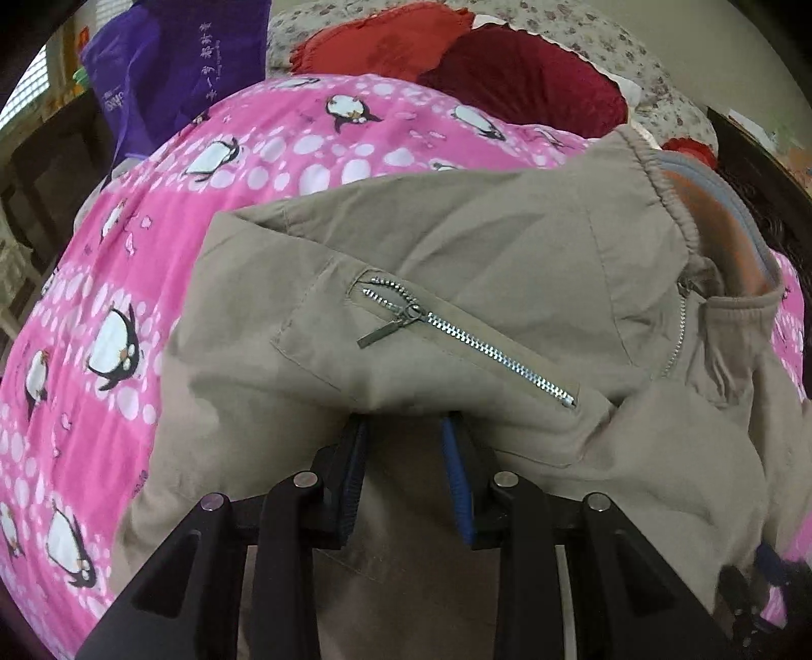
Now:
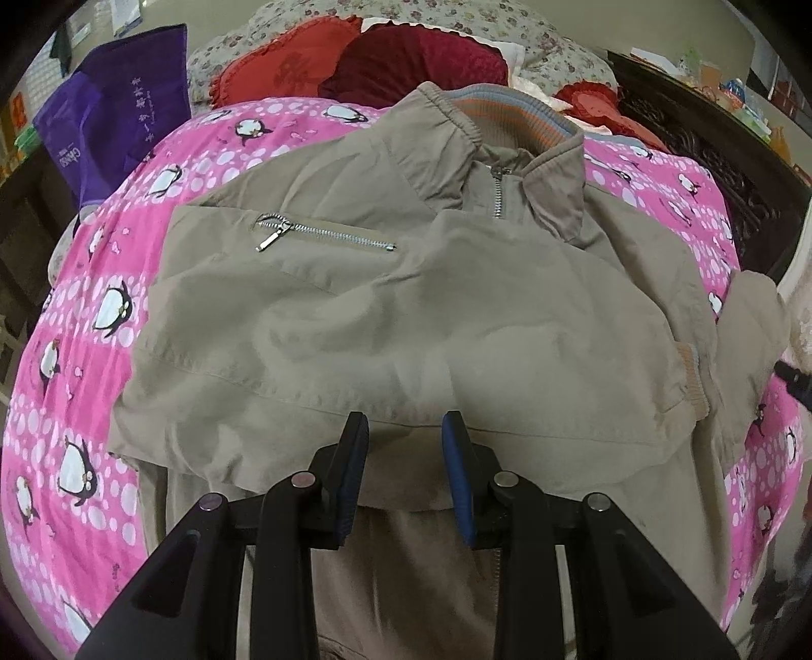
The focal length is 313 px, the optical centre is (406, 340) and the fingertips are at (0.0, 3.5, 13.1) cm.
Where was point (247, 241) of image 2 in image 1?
[340, 317]
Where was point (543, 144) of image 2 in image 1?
[740, 272]
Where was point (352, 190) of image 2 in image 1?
[529, 275]
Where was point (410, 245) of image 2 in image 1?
[593, 403]
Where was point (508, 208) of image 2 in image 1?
[686, 342]
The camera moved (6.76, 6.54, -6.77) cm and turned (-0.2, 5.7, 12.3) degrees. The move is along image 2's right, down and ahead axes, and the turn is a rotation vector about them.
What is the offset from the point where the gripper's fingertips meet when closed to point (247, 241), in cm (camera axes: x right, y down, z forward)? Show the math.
Same point in image 1: (340, 317)
Lens distortion: too large to triangulate
Estimated depth: about 18.3 cm
Right of the camera: about -10.6 cm
Down from the camera: about -6.6 cm
From the fingertips = (right, down, depth) - fingertips = (-10.6, -6.6, 18.3) - (0.0, 3.5, 13.1) = (-10.6, -10.1, 5.2) cm
If I closed now, would that point be between the fingertips? no
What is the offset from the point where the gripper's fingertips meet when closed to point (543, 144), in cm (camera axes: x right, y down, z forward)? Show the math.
Same point in image 1: (740, 272)
Lens distortion: too large to triangulate
Estimated depth: about 18.1 cm
Right of the camera: about 10.1 cm
Down from the camera: about -14.4 cm
From the fingertips = (right, down, depth) - fingertips = (10.1, -14.4, 18.1) - (0.0, 3.5, 13.1) = (10.1, -17.9, 5.0) cm
If I closed now, would that point be between the fingertips? no
